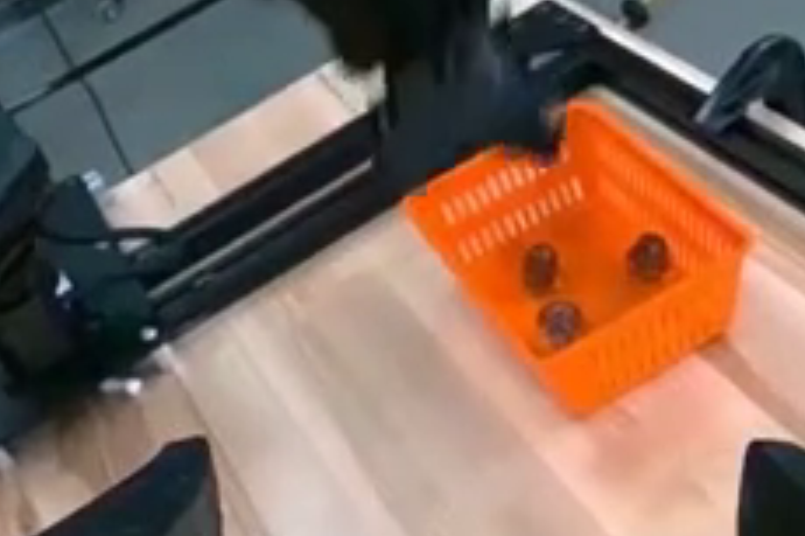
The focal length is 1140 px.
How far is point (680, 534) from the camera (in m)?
0.462
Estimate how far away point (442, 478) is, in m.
0.523
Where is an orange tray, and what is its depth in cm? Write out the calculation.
Location: (575, 204)
Endpoints: (490, 324), (681, 176)
Size in pixels = √((681 - 490)² + (324 - 176)²) = 242 px
Real size ≈ 11.9 cm
Depth = focal length × real size / size in pixels = 1140 × 11.9 / 242 = 56.1 cm
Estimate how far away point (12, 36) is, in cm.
317.6
